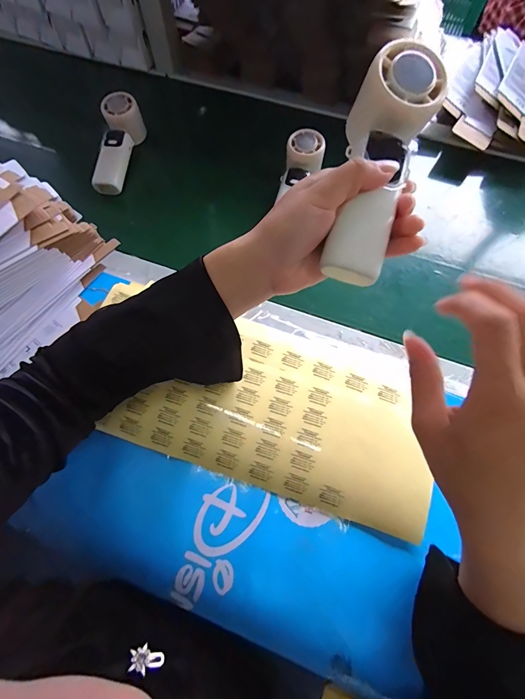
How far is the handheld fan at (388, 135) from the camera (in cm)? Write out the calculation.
Opposite edges: (420, 42), (332, 279)
True size ≈ 18.1 cm
Size in the image = √((420 - 332)² + (279 - 42)²) = 253 px
Focal length ≈ 320 px
Depth = focal length · true size / size in the image = 320 · 18.1 / 253 = 22.9 cm
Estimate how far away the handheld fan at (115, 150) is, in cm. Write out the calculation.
Opposite edges: (125, 91), (113, 196)
True size ≈ 16.5 cm
Size in the image = √((125 - 113)² + (196 - 91)²) = 106 px
Depth = focal length · true size / size in the image = 320 · 16.5 / 106 = 49.8 cm
